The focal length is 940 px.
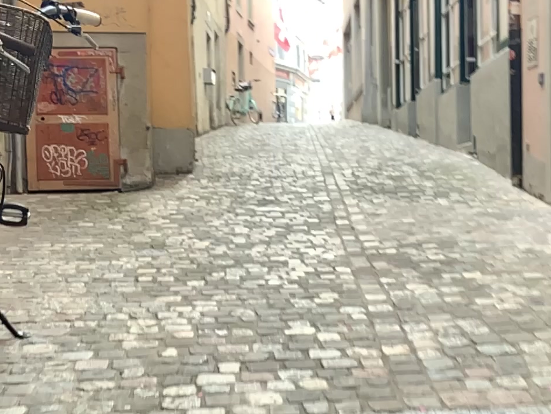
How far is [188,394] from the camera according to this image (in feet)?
8.22

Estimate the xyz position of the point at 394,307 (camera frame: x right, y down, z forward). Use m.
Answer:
(0.45, 0.38, 3.53)

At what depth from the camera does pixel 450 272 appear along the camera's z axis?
4.14m

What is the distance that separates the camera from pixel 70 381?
265 centimetres

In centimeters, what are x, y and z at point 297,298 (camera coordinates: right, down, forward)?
(9, 36, 371)

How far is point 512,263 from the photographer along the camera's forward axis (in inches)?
169

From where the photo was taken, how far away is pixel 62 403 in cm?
246

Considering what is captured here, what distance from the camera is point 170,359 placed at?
9.38 feet

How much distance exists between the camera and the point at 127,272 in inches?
166

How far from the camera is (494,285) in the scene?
3861 millimetres

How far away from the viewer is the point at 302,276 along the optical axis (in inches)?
162
